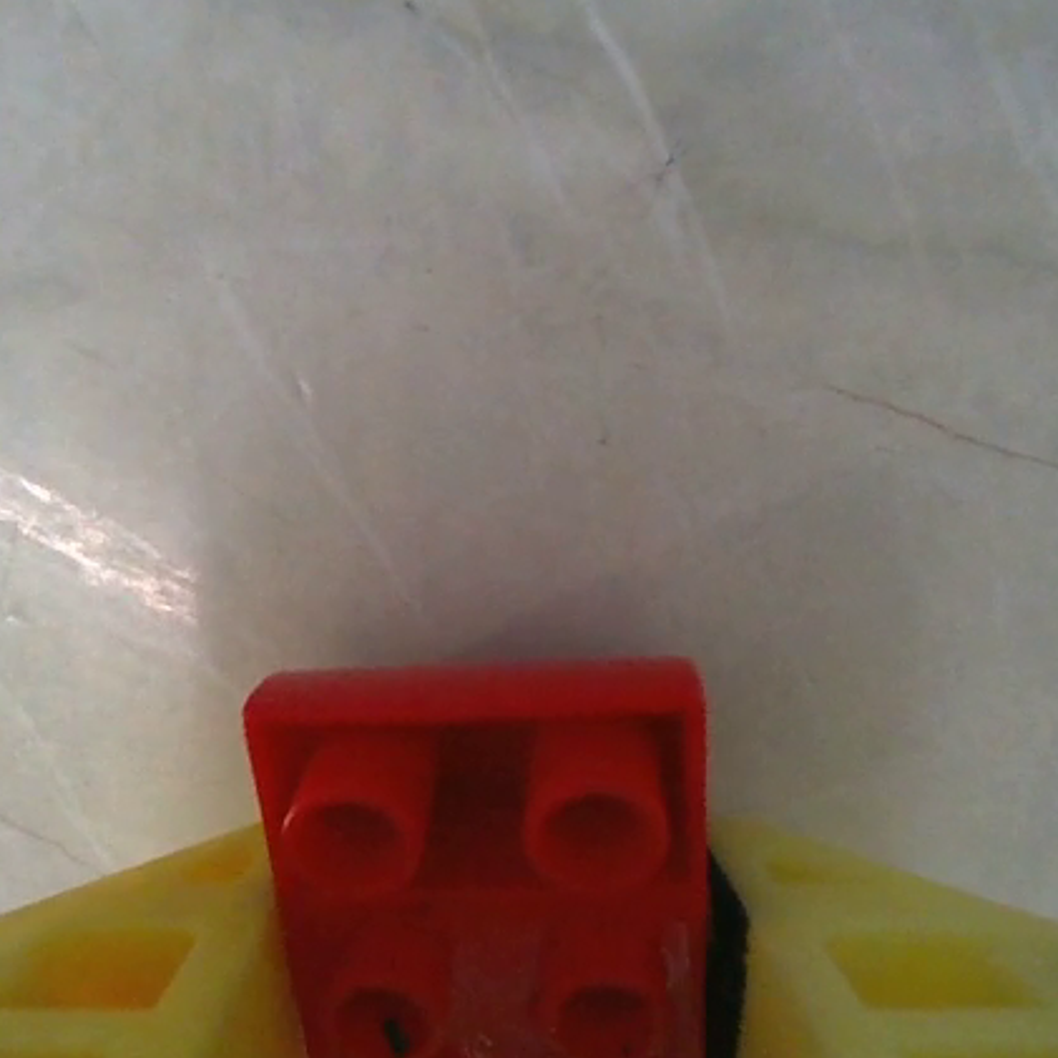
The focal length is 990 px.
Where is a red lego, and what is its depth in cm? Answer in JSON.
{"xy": [486, 833], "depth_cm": 7.5}
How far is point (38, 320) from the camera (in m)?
0.078
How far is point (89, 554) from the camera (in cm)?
8.5
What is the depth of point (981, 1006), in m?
0.066
